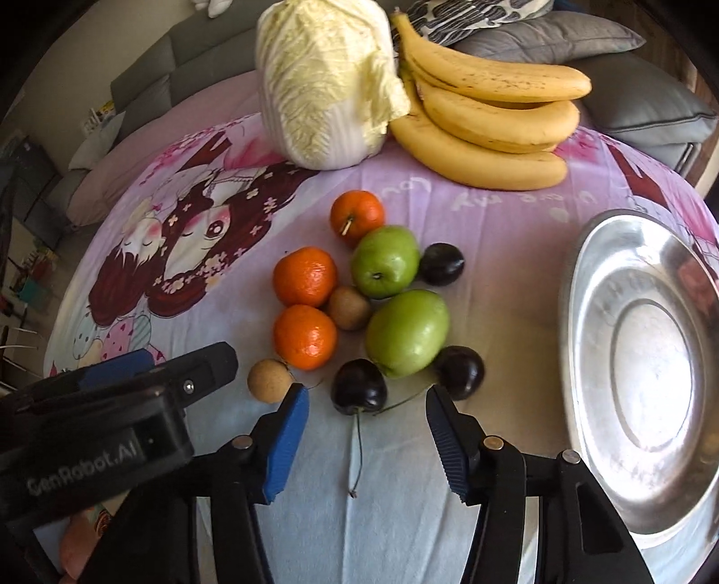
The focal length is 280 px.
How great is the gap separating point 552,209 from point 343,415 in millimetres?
218

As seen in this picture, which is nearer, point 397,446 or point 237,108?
point 397,446

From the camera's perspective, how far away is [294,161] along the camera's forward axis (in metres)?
0.216

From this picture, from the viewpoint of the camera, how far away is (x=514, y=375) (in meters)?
0.135

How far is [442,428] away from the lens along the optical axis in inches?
3.63

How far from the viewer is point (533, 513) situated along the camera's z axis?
0.098 meters

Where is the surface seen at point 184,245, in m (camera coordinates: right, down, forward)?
(-0.182, -0.073, 0.230)

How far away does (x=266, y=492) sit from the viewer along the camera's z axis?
2.41 inches

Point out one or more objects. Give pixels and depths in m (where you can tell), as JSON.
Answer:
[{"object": "napa cabbage", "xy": [328, 86], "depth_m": 0.133}, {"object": "steel plate", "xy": [647, 373]}]

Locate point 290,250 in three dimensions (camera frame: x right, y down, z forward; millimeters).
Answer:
(-55, -49, 197)

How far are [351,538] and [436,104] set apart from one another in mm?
288

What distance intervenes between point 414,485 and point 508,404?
6.5 cm

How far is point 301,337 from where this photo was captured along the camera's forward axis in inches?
5.45

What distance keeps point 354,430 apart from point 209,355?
83 millimetres

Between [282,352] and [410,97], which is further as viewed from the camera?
[410,97]

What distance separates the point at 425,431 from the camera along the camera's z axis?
0.132m

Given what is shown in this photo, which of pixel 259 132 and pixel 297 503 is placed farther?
pixel 259 132

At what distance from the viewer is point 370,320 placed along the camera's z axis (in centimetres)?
14.4
